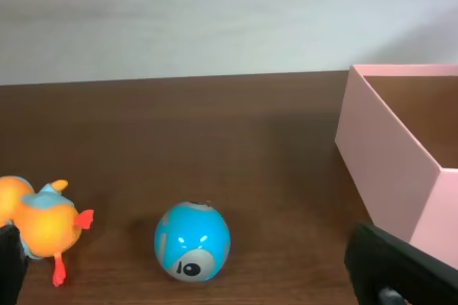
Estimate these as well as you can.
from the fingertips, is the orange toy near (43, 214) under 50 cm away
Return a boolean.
true

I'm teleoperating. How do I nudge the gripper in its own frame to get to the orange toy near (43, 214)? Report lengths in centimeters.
left: 11.8, down: 11.5 and forward: 14.1

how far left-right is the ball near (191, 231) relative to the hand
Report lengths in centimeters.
right: 0.2

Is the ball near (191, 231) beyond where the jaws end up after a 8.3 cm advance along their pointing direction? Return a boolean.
true

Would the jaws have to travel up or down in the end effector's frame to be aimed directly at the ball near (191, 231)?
down

